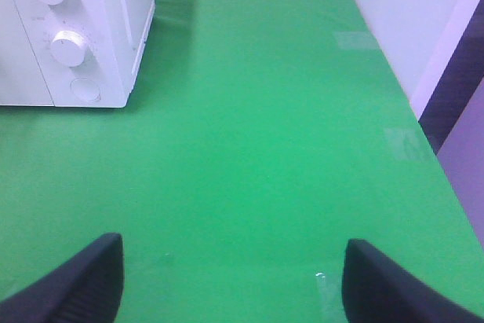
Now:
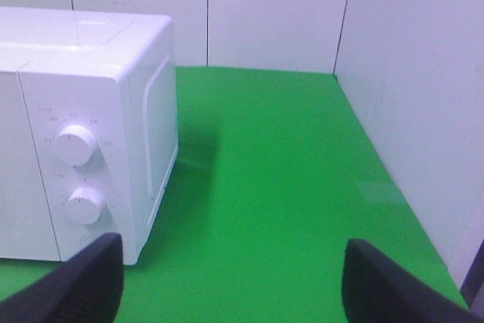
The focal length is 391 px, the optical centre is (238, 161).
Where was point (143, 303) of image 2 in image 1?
[136, 139]
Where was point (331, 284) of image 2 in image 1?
[303, 118]
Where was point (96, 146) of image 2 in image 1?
out of view
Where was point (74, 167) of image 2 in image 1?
[51, 8]
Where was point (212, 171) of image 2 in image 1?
[191, 26]
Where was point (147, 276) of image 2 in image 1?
[137, 118]
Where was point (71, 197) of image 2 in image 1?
[54, 39]
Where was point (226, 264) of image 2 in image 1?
[208, 106]
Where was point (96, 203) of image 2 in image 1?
[79, 45]
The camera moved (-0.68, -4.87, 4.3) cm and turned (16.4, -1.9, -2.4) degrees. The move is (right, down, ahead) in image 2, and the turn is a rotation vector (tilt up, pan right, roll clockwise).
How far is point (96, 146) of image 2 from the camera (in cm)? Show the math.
Same point in image 1: out of view, so can't triangulate
Estimated depth: about 38.7 cm
